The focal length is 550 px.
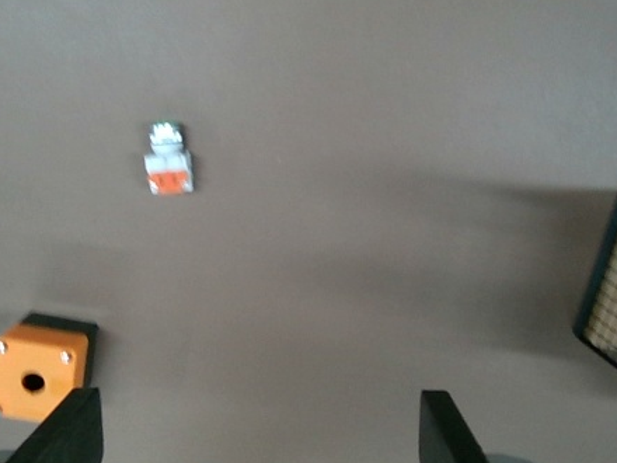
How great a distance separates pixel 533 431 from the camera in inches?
23.74

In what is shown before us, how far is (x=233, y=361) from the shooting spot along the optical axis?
0.56 metres

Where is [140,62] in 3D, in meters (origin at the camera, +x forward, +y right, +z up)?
(0.485, -0.152, 0.154)

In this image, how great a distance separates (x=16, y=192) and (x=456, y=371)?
1.563 ft

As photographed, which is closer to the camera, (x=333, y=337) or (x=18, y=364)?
(x=18, y=364)

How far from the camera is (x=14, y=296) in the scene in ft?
1.75

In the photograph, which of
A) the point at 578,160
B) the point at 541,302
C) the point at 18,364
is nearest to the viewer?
the point at 18,364

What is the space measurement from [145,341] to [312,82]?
1.006ft

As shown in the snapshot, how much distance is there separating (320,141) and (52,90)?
0.25 m

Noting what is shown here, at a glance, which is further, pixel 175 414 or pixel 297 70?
pixel 175 414

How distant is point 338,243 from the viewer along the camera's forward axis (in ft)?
1.76

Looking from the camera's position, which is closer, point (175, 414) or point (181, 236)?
point (181, 236)

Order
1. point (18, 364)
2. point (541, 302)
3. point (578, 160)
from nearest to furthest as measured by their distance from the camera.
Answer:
point (18, 364) → point (578, 160) → point (541, 302)

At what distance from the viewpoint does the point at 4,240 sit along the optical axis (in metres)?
0.52

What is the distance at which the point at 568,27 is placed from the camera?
0.50m

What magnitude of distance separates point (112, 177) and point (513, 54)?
393mm

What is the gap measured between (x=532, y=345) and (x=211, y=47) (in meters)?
0.44

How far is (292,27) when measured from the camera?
48.5cm

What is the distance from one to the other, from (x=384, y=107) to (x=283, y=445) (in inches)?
14.54

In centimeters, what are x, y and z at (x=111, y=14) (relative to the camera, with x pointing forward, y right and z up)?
(47.3, -17.6, 19.4)

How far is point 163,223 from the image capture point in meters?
0.52

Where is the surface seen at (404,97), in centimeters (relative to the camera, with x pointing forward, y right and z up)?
(50.7, 9.0, 12.5)

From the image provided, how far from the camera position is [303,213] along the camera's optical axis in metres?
0.53
